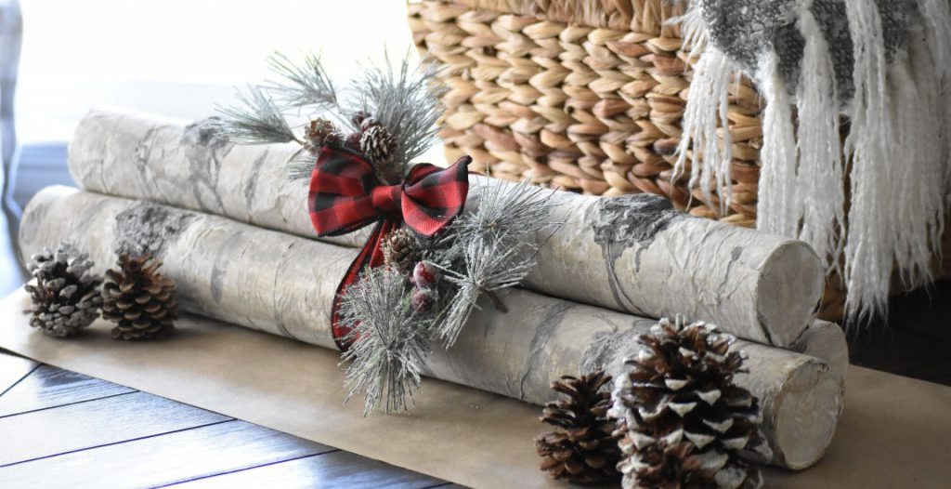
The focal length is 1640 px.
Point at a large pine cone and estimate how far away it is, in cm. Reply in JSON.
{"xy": [580, 432], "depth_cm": 97.6}
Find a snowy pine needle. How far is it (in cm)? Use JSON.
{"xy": [492, 247], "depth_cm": 105.4}
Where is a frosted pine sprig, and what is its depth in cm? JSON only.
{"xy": [384, 339], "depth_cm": 105.6}
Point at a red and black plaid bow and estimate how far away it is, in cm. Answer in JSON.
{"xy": [382, 204], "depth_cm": 112.0}
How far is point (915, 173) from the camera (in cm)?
111.3
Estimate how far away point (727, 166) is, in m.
1.15
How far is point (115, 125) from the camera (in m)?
1.31
